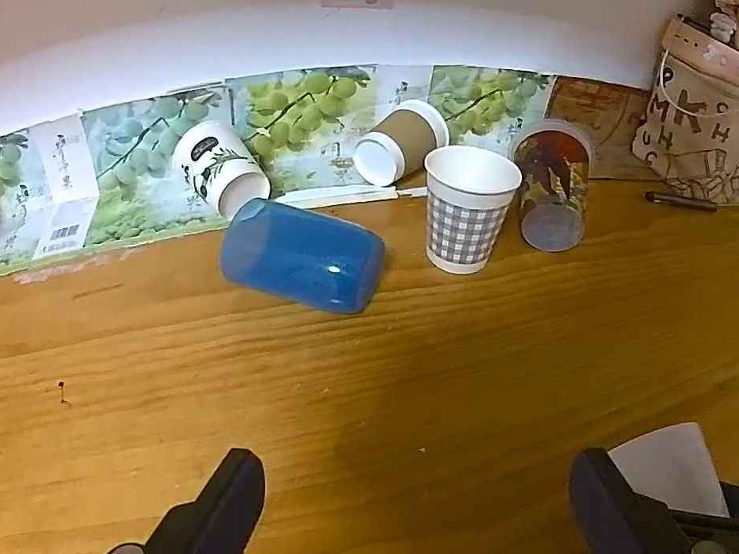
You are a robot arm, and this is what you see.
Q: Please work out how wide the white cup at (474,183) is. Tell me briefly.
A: Edge to edge, the white cup at (474,183) spans 0.058 m.
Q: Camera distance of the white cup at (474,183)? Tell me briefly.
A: The white cup at (474,183) sits 0.344 m from the camera.
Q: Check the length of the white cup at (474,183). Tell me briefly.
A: From one end to the other, the white cup at (474,183) is roughly 0.099 m.
